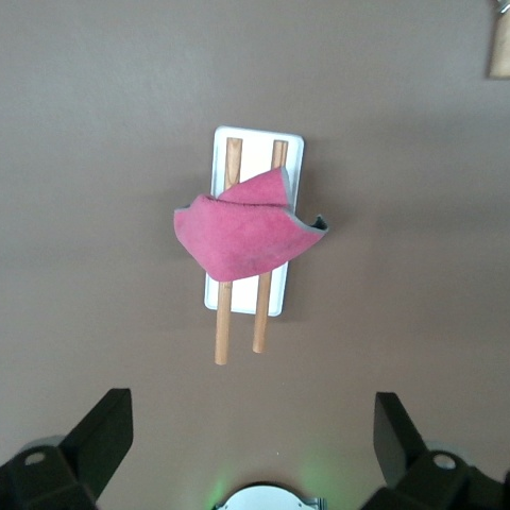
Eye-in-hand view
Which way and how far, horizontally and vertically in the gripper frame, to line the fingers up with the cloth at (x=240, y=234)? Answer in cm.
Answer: 2.8 cm to the left, 6.6 cm up
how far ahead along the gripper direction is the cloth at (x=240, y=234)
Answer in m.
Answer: 0.228 m
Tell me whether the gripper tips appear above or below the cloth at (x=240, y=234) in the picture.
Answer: below
